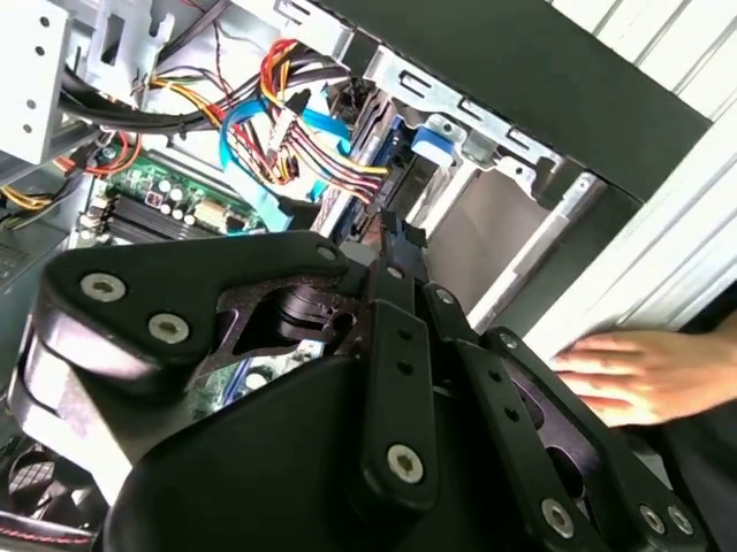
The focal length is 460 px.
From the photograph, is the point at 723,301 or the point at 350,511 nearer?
the point at 350,511

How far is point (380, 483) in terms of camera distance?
6.0cm

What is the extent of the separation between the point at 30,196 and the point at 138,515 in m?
0.338

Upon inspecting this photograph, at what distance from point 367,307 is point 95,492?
36.5 cm

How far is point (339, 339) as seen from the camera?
0.117 metres

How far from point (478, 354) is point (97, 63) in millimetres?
273

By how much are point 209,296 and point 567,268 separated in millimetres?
165

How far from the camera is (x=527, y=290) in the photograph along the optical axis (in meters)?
0.203

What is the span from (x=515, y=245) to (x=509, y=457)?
179 millimetres

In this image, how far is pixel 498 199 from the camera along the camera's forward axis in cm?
29.0

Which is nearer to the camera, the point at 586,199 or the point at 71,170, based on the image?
the point at 586,199

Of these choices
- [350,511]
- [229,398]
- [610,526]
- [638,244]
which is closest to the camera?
[350,511]

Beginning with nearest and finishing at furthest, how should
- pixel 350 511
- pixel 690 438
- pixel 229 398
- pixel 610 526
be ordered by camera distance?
pixel 350 511
pixel 610 526
pixel 229 398
pixel 690 438

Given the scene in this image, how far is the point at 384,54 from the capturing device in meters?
0.158

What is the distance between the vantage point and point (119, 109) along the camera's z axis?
9.95 inches

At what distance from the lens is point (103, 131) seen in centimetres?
30.1

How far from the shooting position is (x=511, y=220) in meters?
0.258

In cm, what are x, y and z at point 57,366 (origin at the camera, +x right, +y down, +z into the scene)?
(-4.6, 1.4, 6.8)

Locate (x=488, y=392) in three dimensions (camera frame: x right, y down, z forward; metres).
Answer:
(0.024, 0.023, 0.088)

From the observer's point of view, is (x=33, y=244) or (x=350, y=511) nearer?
(x=350, y=511)

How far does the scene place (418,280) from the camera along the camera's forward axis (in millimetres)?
140

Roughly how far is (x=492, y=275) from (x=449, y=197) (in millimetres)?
68

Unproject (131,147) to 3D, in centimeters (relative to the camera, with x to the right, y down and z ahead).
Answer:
(-17.0, -9.1, 32.8)
